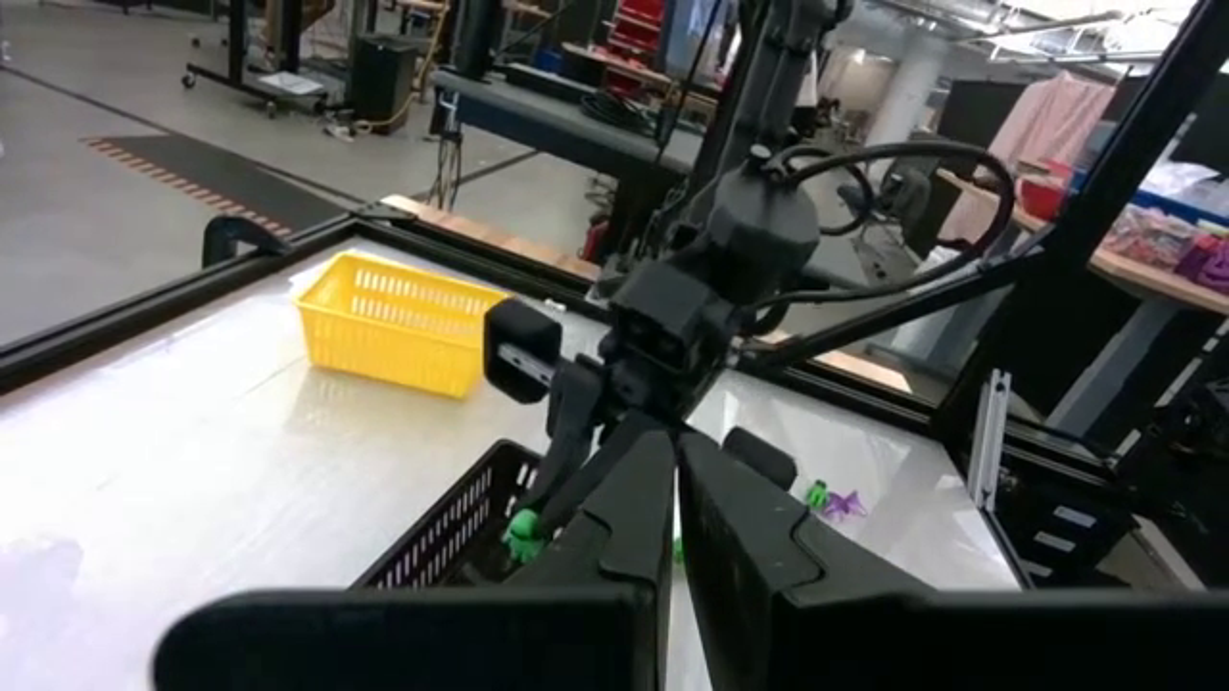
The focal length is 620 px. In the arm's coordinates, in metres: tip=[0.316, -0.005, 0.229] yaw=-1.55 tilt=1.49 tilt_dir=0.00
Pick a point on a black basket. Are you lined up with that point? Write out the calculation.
Black basket: at (450, 540)
Where the gripper would land, going straight down: below the image
Error right in the image ~ -0.045 m
Error up in the image ~ 0.177 m
Image right, in the arm's axes = (cos(yaw), sin(yaw)) = (cos(-1.55), sin(-1.55)) = (0.021, -1.000)
Image up, in the arm's axes = (-sin(yaw), cos(yaw)) = (1.000, 0.021)
Move = error right * image right + error up * image up = -0.045 * (0.021, -1.000) + 0.177 * (1.000, 0.021) = (0.176, 0.049) m
New position = tip + move = (0.316, -0.005) + (0.176, 0.049) = (0.492, 0.044) m
Distance to move = sqrt(0.176**2 + 0.049**2) = 0.183 m
Lined up (within 0.02 m)? 0.183 >= 0.02, so no
